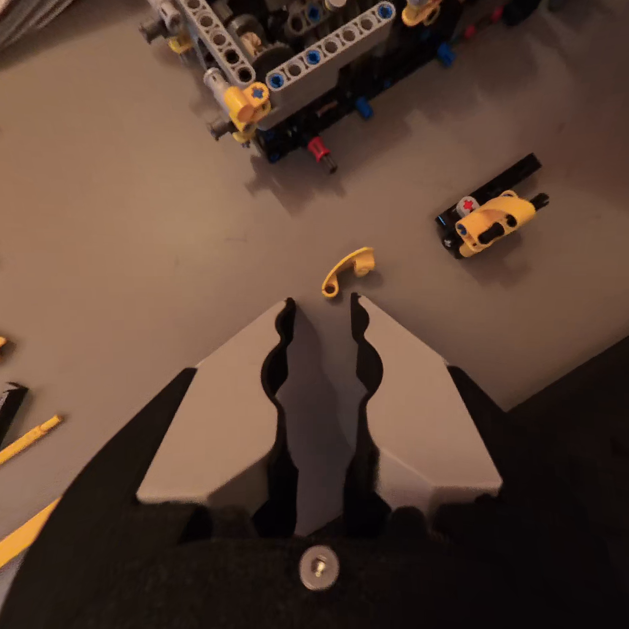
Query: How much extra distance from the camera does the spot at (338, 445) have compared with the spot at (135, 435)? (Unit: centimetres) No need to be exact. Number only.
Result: 7
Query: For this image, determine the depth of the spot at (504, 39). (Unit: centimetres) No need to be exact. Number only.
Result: 17
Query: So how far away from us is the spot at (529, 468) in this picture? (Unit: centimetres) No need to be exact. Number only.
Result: 6
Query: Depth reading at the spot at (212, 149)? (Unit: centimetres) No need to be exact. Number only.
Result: 17
